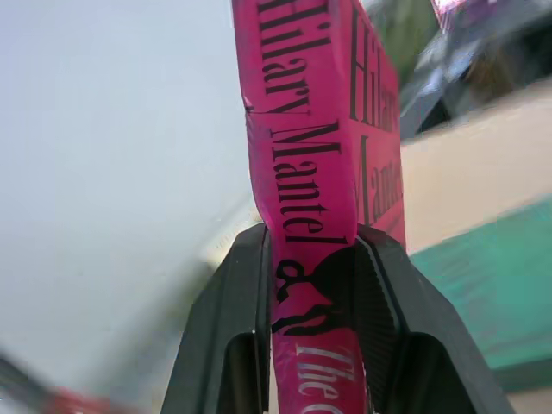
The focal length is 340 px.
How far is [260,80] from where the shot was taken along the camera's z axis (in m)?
0.078

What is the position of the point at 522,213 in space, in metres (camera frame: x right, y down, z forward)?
(0.264, 0.006, 0.359)

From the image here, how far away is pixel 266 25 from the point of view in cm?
7.4

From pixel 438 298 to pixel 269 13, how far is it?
2.71 inches

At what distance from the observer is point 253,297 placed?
0.215 ft

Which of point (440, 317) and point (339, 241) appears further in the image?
point (339, 241)

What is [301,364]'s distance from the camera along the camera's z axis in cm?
9.6

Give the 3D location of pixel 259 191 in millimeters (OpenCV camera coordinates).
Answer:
(-4, -4, 87)

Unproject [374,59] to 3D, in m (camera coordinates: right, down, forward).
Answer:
(0.033, -0.049, 0.111)

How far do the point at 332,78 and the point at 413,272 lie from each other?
0.045 m

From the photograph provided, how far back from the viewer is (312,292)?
8.9 centimetres

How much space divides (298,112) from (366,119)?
3.6 centimetres

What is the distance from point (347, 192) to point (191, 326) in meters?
0.045

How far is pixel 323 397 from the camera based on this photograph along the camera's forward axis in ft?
0.313

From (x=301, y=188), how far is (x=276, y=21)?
0.038 meters

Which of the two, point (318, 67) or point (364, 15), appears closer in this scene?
point (318, 67)

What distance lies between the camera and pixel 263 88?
0.257ft

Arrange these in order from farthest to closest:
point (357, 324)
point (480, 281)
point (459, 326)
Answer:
1. point (480, 281)
2. point (357, 324)
3. point (459, 326)

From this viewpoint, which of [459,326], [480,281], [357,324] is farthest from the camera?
[480,281]

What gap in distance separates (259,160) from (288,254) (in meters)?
0.025

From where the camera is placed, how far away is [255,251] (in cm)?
7.9

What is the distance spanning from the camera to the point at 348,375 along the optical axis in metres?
0.092

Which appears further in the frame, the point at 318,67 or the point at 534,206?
the point at 534,206
